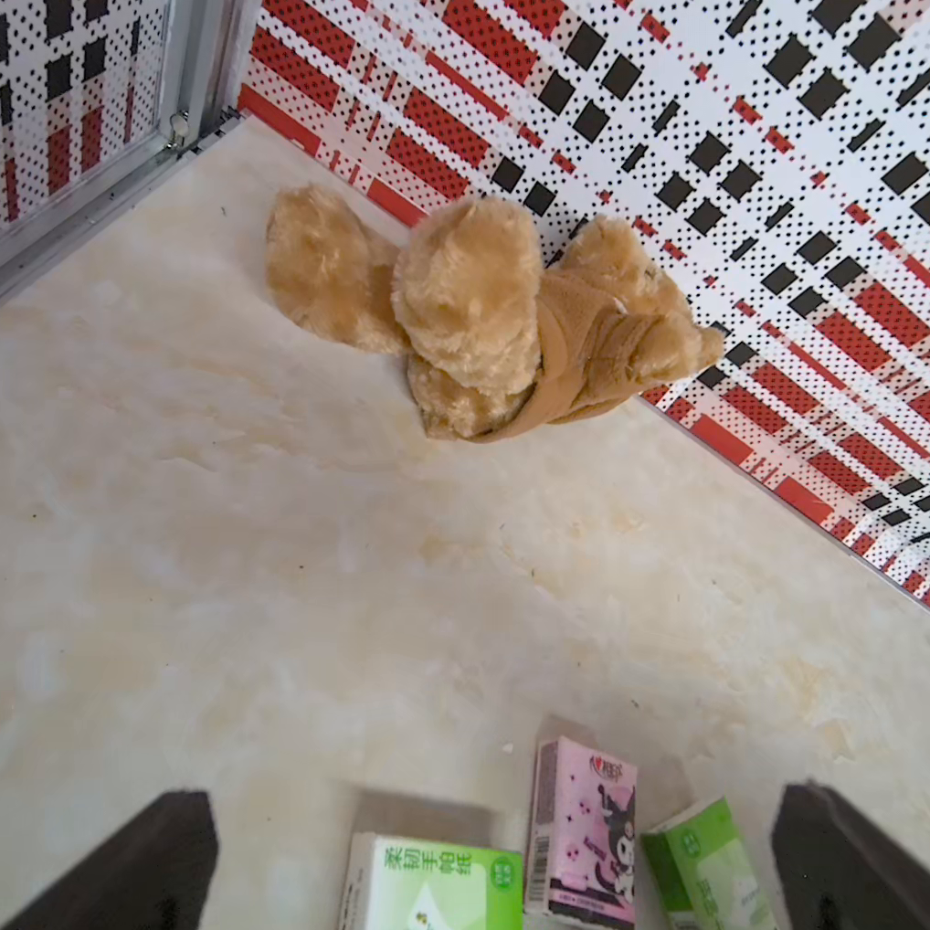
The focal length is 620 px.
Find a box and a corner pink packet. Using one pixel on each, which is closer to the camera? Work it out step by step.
Box: at (431, 922), depth: about 24.8 cm
Corner pink packet: at (584, 785), depth: about 31.2 cm
Compare the depths: 24.8 < 31.2
Closer: box
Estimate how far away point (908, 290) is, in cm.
47.2
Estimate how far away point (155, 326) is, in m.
0.340
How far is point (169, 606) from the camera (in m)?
0.279
